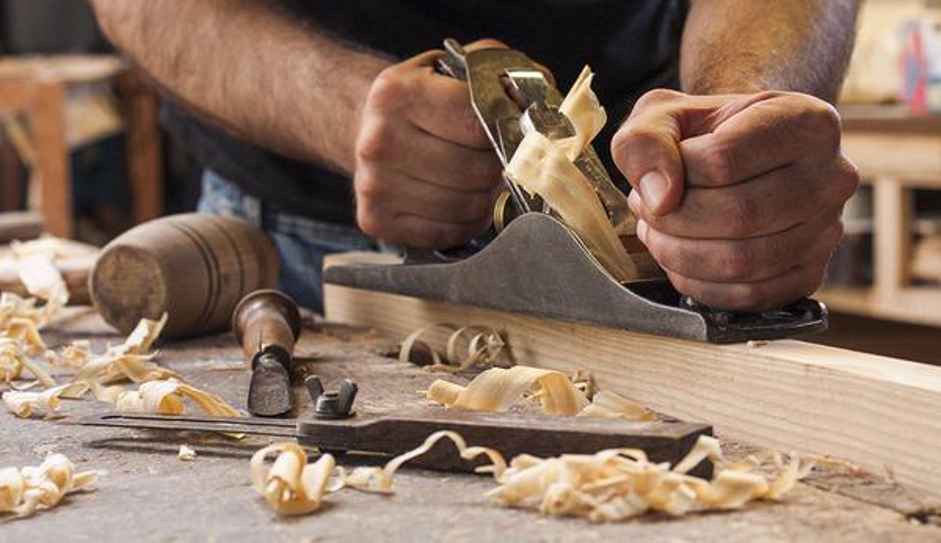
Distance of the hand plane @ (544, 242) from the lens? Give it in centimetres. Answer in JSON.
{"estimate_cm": 93.0}
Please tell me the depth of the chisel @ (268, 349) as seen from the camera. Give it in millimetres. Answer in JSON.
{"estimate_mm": 928}
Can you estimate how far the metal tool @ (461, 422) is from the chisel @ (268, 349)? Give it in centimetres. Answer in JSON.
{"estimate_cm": 17.9}
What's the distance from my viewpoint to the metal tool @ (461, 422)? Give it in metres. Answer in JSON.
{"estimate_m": 0.772}
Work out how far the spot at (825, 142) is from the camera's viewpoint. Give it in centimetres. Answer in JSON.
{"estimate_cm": 86.0}
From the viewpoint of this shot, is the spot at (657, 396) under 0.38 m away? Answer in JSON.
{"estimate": false}
